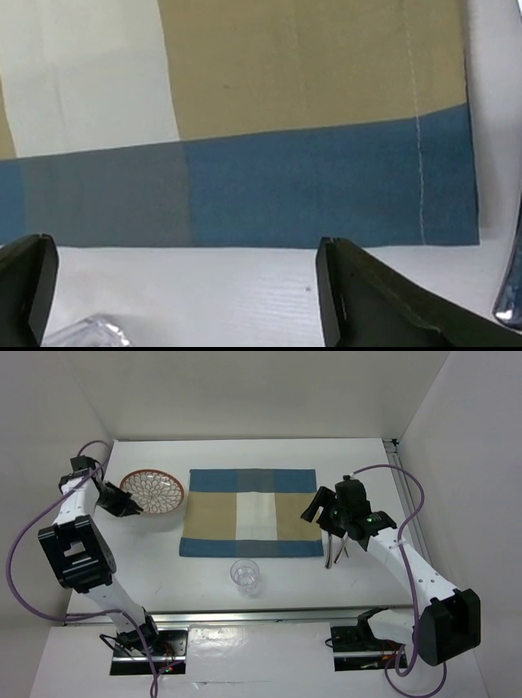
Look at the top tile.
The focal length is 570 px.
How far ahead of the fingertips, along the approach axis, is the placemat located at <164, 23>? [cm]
18 centimeters.
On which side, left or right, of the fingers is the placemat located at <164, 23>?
Left.
